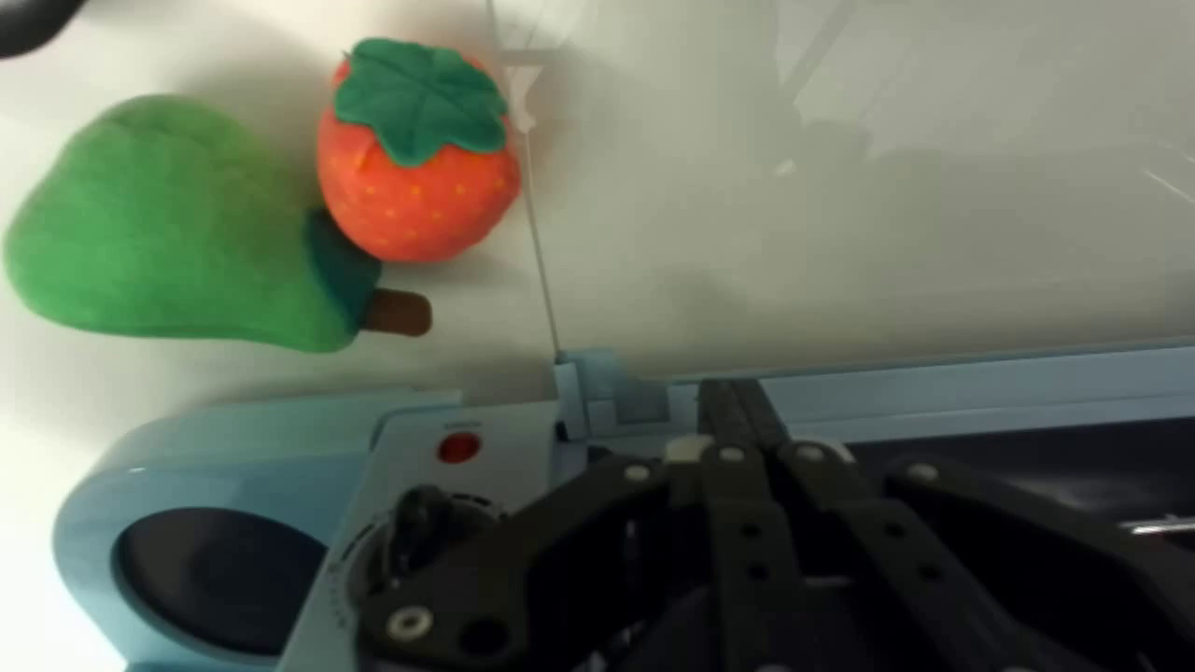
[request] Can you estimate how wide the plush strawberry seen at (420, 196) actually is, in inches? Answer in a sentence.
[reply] A grasp on the plush strawberry seen at (420, 196) requires a jaw opening of about 1.8 inches.
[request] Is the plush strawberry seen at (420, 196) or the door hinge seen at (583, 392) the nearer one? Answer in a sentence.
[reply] Checking the plush strawberry seen at (420, 196) against the door hinge seen at (583, 392), the one with less depth is the plush strawberry.
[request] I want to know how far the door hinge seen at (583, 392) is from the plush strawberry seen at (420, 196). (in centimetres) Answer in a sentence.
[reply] In the real scene, the door hinge seen at (583, 392) and the plush strawberry seen at (420, 196) are separated by 7.8 centimetres, point to point.
